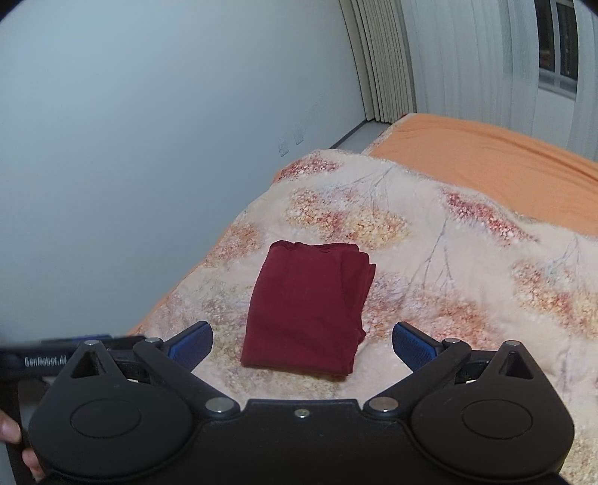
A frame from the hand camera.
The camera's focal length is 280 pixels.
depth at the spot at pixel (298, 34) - 1.50 m
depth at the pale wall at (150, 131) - 1.08 m
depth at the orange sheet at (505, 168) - 0.80 m
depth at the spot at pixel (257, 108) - 1.53 m
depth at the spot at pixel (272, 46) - 1.40 m
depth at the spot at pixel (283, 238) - 0.64 m
